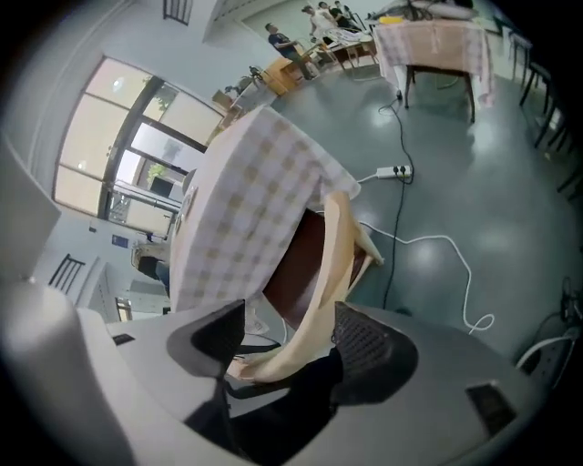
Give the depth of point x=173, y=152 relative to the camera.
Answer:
about 228.4 cm
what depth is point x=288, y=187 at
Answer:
about 35.9 cm
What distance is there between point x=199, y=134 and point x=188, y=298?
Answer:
about 369.0 cm
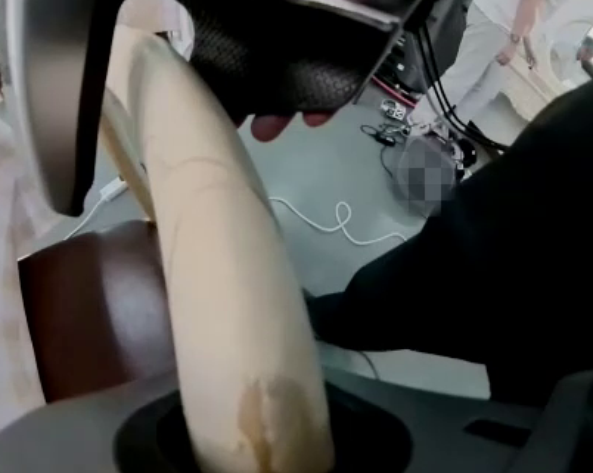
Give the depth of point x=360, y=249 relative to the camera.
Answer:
about 87.9 cm
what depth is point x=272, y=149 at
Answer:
about 102.4 cm
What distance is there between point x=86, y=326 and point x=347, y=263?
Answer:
about 79.0 cm
